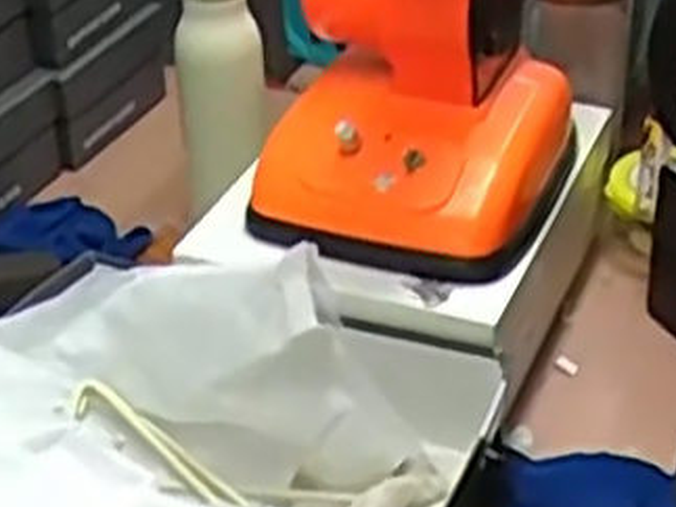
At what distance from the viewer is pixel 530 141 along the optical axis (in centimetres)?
91.6

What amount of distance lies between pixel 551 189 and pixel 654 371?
164 millimetres

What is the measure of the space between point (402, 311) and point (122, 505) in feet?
0.86

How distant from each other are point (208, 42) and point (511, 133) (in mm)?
253

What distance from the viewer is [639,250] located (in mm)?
1036

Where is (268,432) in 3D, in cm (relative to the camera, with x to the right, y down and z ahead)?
(-4.1, 10.6, 81.8)

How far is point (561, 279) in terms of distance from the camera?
0.99m

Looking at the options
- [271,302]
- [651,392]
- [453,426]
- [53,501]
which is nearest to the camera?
[53,501]

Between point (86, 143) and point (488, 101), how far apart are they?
17.88 inches

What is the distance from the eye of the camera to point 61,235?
104.3 cm

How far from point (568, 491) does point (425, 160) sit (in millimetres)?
222

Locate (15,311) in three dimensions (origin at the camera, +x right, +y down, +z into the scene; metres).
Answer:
(-0.203, 0.036, 0.873)

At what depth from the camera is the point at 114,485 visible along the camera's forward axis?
0.65m

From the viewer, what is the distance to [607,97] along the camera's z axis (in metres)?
1.05

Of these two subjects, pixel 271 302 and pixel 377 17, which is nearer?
pixel 271 302

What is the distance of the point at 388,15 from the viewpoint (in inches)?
34.73

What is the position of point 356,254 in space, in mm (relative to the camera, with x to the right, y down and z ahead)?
(12, 1, 870)

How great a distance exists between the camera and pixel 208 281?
0.81 meters

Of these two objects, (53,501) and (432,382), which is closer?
(53,501)

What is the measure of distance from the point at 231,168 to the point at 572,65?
275mm

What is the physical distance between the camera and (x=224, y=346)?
2.654ft

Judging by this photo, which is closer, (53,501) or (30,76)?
(53,501)

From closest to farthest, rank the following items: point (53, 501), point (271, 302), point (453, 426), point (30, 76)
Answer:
point (53, 501), point (271, 302), point (453, 426), point (30, 76)
